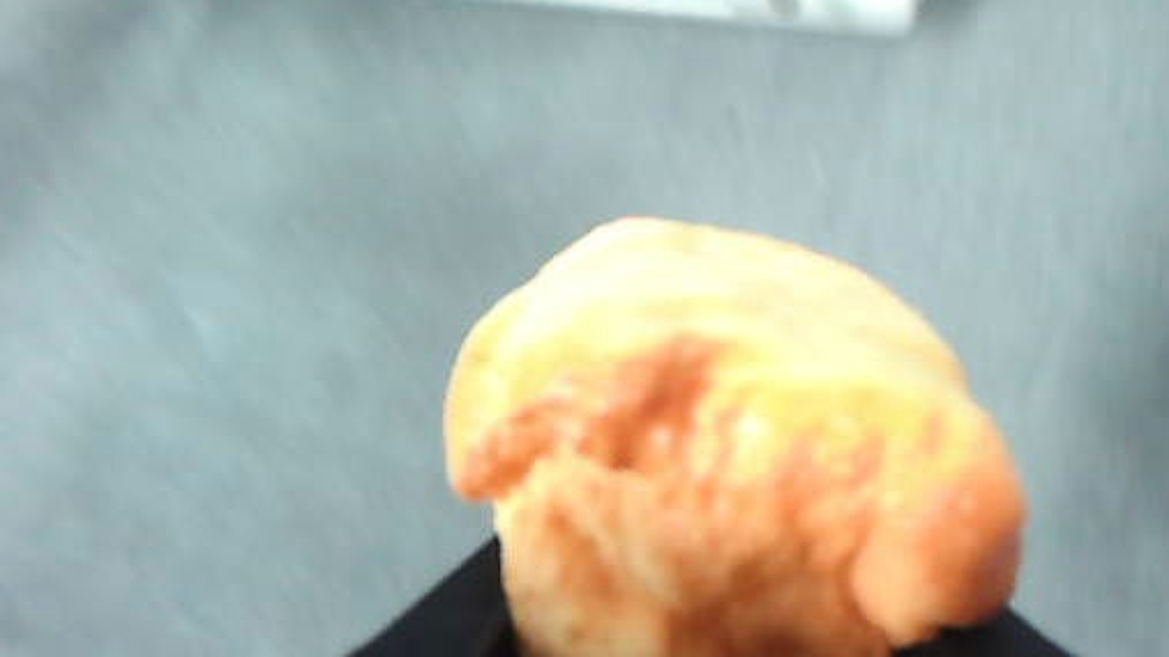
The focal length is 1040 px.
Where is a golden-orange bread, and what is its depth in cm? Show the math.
Pixel: (732, 457)
Edge pixels: (494, 520), (1022, 520)
Size in pixels = 1022 − 494 = 528 px
Real size ≈ 4.3 cm
Distance from the camera = focal length × real size ÷ size in pixels = 1040 × 4.3 ÷ 528 = 8.5 cm
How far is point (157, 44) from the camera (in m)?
0.479
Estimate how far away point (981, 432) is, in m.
0.086
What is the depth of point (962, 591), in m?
0.082
